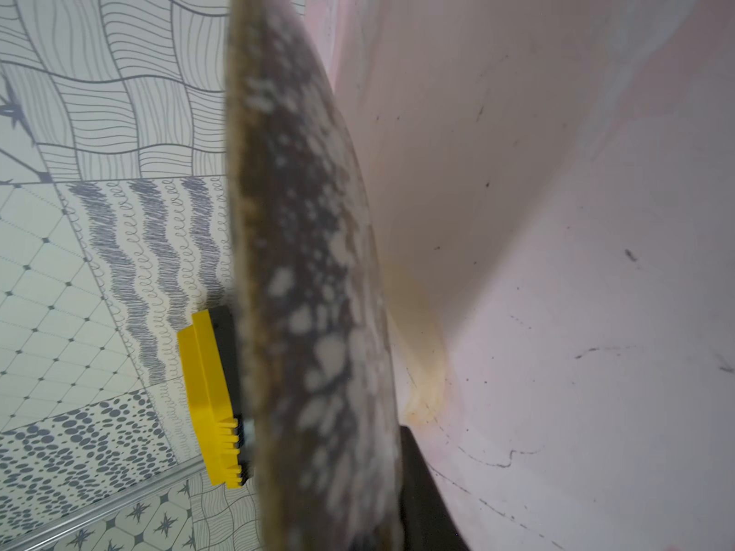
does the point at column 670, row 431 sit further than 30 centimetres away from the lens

no

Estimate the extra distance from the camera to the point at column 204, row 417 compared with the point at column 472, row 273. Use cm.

22.7

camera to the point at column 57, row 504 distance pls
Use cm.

69.1

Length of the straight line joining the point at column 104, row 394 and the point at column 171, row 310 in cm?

21.6

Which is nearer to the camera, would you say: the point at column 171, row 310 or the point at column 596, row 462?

point at column 596, row 462

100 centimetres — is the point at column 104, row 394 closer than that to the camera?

yes

